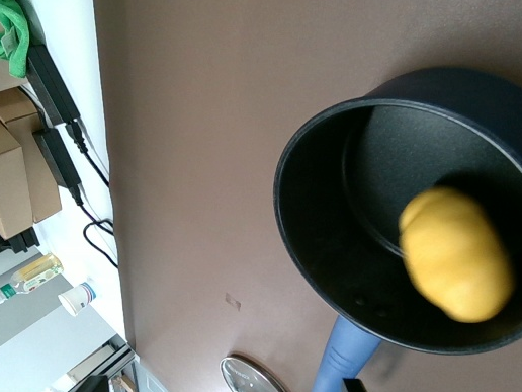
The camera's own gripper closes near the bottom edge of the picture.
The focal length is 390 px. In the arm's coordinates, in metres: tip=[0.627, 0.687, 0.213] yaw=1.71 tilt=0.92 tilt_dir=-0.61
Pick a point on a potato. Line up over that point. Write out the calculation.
Potato: pixel (457, 261)
Where the gripper would land: (428, 179)
Gap right in the image ~ 0.044 m
Gap up in the image ~ -0.015 m
Image right, in the arm's axes = (cos(yaw), sin(yaw)) = (cos(1.71), sin(1.71)) = (-0.139, 0.990)
Image up, in the arm's axes = (-sin(yaw), cos(yaw)) = (-0.990, -0.139)
Move = gap right * image right + gap up * image up = 0.044 * (-0.139, 0.990) + (-0.015) * (-0.990, -0.139) = (0.009, 0.046) m
Target = tip + move = (0.627, 0.687) + (0.009, 0.046) = (0.636, 0.733) m
Length of the move = sqrt(0.009**2 + 0.046**2) = 0.047 m
Lined up before the move (within 0.02 m)? 0.047 >= 0.02, so no
